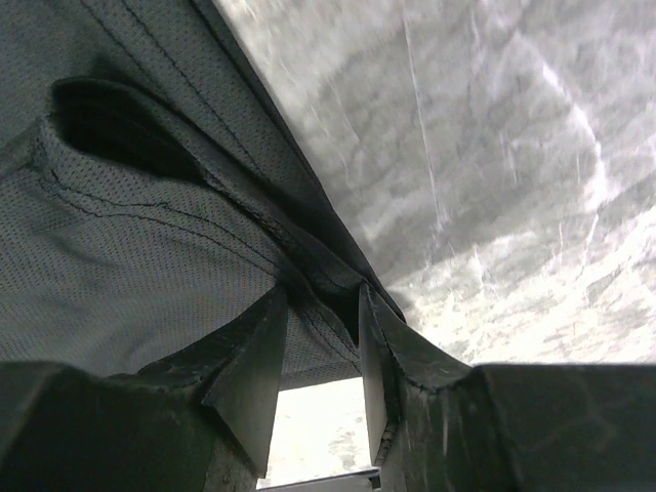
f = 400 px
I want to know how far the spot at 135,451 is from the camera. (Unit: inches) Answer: 1.9 in.
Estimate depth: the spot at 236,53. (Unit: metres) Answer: 0.089 m.
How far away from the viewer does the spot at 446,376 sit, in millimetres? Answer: 69 mm.
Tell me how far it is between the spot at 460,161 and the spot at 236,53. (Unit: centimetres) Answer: 6.3 cm.
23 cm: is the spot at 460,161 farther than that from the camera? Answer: No.
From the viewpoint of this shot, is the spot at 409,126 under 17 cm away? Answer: Yes.
